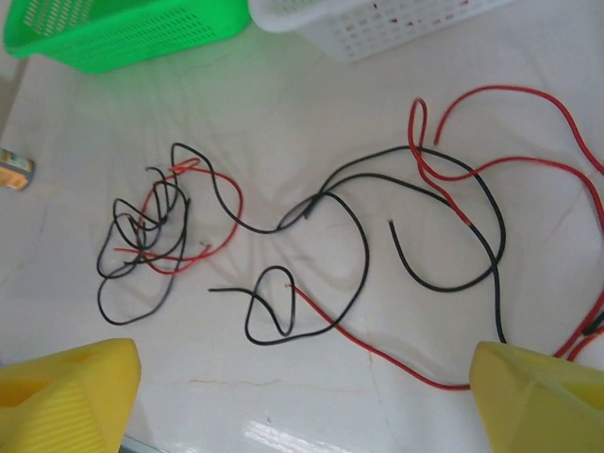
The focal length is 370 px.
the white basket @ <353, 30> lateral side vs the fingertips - right
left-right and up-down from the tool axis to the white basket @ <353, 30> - 3.8 centimeters right, 8.0 centimeters up
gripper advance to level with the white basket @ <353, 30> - 25.8 centimeters
